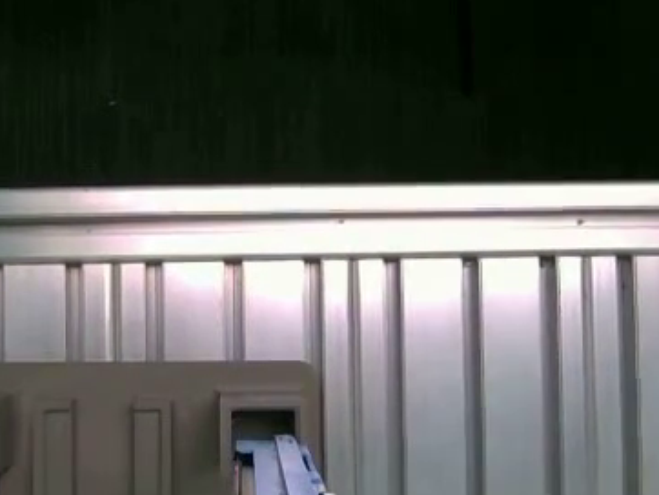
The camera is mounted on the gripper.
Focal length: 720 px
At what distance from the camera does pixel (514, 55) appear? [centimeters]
124.5
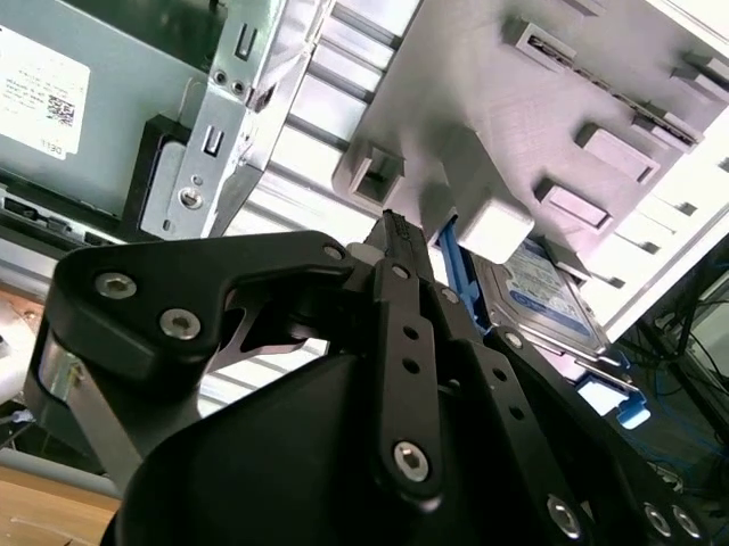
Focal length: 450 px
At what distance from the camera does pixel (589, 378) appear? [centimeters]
24.2
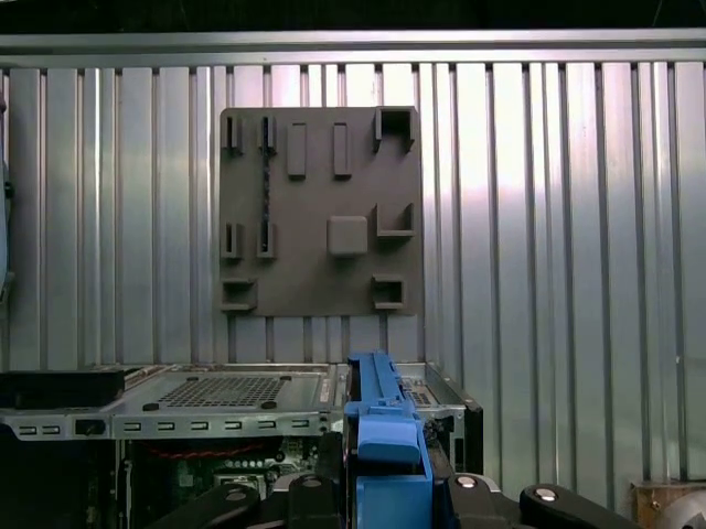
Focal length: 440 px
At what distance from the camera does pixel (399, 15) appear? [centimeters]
128.6
